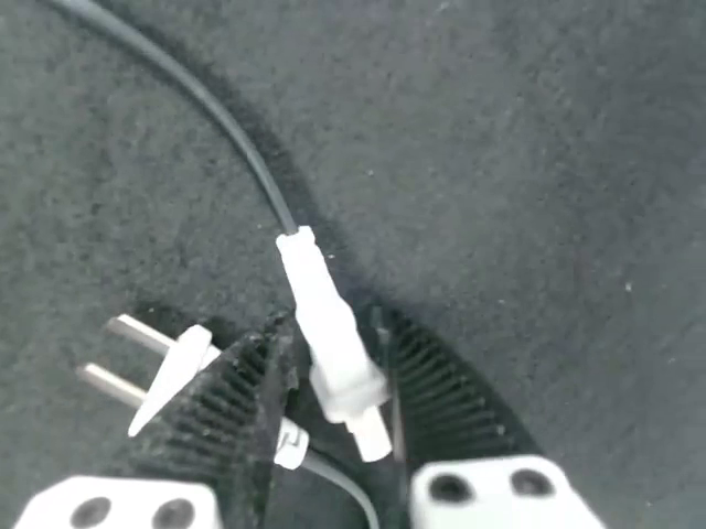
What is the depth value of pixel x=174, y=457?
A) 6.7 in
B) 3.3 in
B
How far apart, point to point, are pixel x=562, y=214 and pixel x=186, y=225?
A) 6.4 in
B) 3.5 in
B
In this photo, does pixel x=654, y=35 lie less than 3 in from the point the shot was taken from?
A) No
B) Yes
A
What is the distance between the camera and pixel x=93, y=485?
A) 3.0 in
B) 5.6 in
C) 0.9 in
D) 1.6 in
A
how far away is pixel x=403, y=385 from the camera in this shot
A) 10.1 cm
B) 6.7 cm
A
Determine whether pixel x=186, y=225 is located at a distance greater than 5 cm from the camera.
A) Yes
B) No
A
